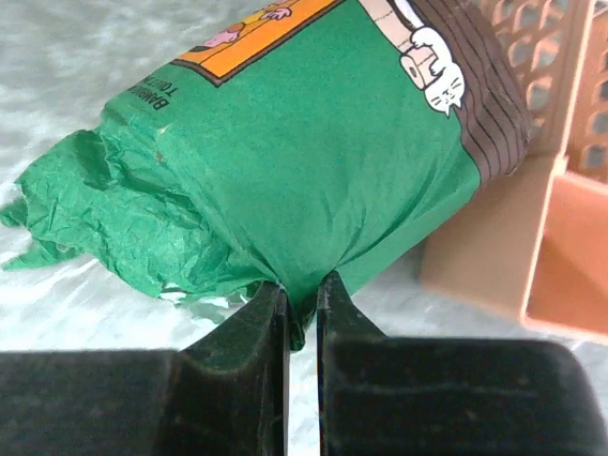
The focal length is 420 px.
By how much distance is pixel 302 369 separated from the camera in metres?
0.234

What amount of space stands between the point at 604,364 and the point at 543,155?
20.1 centimetres

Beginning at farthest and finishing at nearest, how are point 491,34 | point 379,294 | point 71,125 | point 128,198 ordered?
point 379,294 → point 71,125 → point 491,34 → point 128,198

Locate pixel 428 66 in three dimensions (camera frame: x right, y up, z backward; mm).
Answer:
(41, 53, -137)

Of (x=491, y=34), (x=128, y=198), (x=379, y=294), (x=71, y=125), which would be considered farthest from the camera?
(x=379, y=294)

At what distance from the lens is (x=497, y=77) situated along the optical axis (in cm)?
14.9

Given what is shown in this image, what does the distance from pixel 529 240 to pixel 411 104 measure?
0.079 m

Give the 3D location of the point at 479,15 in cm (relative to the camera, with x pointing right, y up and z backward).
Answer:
(6.3, 7.7, -14.7)

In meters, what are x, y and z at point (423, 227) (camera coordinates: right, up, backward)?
(0.043, 0.000, -0.150)

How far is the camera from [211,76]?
126 millimetres

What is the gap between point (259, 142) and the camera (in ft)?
0.403

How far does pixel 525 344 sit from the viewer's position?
34 millimetres

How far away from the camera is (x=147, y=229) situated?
4.96 inches

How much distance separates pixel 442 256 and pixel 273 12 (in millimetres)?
152

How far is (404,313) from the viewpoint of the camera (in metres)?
0.247

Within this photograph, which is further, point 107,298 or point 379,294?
point 379,294

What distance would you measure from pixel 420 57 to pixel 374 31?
17 mm

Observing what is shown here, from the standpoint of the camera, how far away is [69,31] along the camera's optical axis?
207mm

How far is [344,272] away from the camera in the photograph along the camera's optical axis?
0.453 ft

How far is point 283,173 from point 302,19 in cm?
5.2

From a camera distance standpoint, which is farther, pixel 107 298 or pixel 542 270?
pixel 542 270

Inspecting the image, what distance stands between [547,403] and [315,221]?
9.9 centimetres

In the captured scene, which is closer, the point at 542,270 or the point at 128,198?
the point at 128,198
